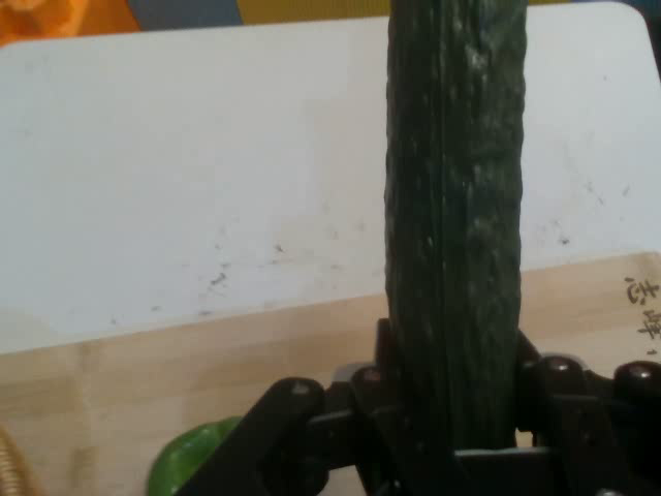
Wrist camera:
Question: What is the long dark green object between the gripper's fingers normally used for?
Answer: Eating as food

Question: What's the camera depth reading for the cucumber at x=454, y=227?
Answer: 132 millimeters

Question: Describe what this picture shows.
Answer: A black gripper is around an upright cucumber above a white surface and a light wooden board with dark writing, with a shiny green object partly visible at the bottom.

